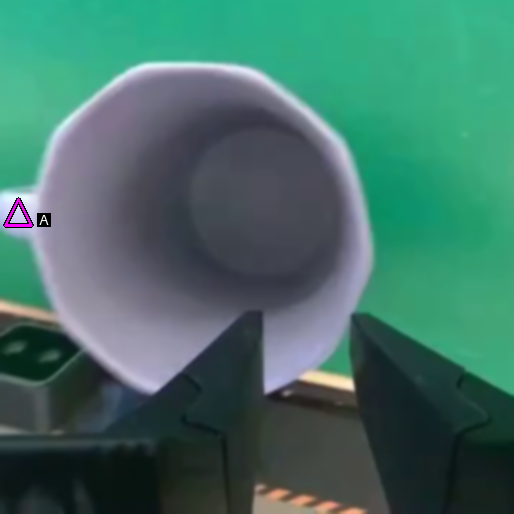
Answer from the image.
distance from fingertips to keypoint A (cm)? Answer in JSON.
{"result_cm": 9.8}
